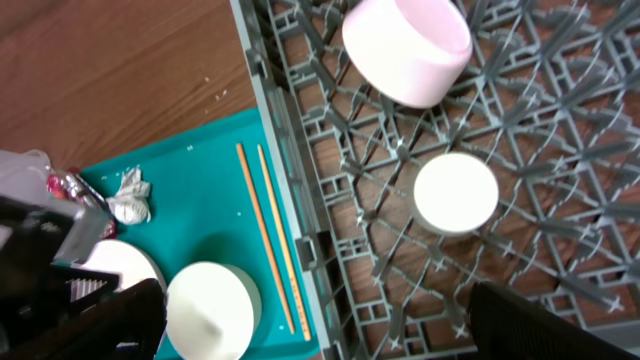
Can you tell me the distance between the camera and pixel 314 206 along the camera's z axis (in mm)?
336

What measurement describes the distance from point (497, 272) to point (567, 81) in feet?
0.648

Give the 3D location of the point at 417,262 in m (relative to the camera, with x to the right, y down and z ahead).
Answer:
(0.107, 0.089, 0.346)

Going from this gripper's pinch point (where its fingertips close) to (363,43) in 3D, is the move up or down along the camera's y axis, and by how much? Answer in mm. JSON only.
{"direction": "up", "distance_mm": 149}

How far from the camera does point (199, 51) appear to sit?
1.509ft

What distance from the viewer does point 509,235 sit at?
1.057 feet

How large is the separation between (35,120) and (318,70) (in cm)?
53.1

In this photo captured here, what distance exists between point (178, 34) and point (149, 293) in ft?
1.587

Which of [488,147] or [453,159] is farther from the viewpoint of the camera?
[488,147]

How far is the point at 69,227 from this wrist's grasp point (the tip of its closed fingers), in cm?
22.4

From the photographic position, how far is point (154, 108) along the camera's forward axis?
1.562 ft

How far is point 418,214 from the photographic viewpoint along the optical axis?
24.7 cm

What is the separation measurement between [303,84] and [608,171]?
0.322 m

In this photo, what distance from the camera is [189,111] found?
0.457 meters

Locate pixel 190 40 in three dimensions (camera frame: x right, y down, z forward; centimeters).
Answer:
(-18.3, -20.0, 46.6)

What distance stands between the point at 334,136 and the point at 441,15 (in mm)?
169

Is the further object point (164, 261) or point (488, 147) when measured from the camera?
point (164, 261)

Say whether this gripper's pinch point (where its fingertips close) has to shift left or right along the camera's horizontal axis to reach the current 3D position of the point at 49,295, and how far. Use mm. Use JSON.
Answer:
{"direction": "left", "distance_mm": 193}

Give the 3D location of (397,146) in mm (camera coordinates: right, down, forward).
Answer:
(82, -33, 330)

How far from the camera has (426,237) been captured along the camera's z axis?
0.343 meters

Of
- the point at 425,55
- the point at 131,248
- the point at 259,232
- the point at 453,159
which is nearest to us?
the point at 453,159

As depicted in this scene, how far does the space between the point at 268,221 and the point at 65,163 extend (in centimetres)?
37.4

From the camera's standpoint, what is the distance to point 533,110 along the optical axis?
0.310 metres

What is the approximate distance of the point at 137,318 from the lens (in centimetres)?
8.1

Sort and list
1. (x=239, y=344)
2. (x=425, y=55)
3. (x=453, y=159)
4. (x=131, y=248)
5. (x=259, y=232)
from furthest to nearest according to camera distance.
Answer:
(x=131, y=248)
(x=259, y=232)
(x=239, y=344)
(x=425, y=55)
(x=453, y=159)

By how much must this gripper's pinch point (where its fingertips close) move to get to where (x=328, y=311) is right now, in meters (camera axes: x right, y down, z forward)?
(0.011, 0.087, 0.202)

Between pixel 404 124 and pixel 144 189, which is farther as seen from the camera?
pixel 144 189
